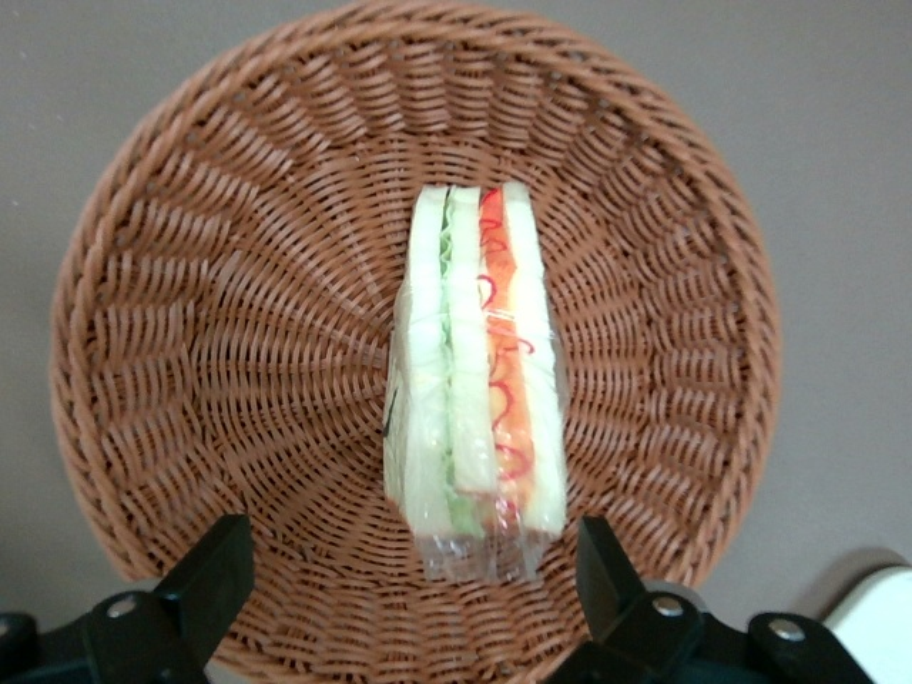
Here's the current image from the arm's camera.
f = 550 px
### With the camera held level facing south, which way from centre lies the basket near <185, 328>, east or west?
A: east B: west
A

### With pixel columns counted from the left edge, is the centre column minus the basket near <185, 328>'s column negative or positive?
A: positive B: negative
A

